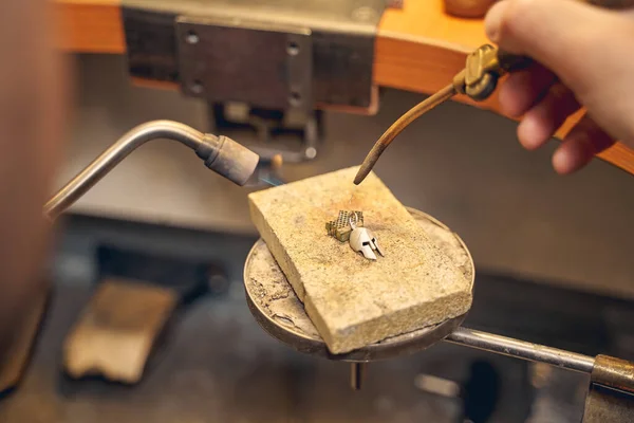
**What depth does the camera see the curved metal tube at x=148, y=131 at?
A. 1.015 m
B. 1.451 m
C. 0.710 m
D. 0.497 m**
D

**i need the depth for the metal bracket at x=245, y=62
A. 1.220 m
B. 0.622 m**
B

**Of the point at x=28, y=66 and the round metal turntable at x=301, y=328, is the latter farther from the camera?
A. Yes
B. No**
A

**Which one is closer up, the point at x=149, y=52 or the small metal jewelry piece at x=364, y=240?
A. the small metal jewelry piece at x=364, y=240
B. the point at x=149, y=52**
A

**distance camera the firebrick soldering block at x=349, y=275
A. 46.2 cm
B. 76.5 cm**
A

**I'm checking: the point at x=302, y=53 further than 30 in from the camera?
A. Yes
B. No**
B

